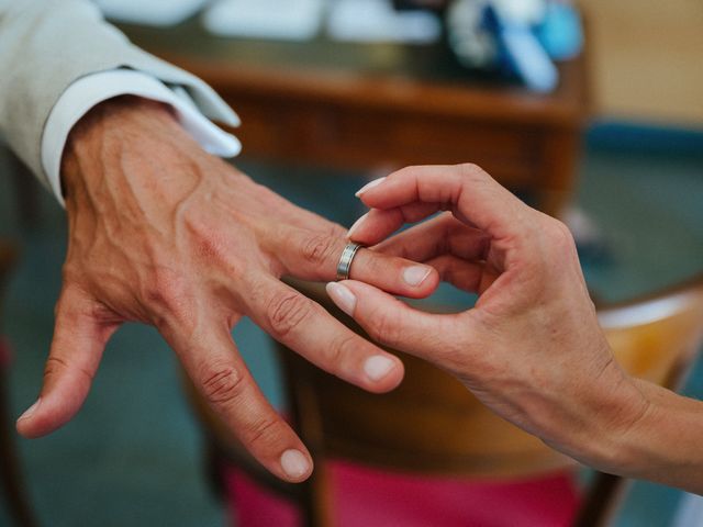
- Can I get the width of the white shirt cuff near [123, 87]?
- around 8.5 cm
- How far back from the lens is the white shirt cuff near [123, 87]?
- around 52.2 cm
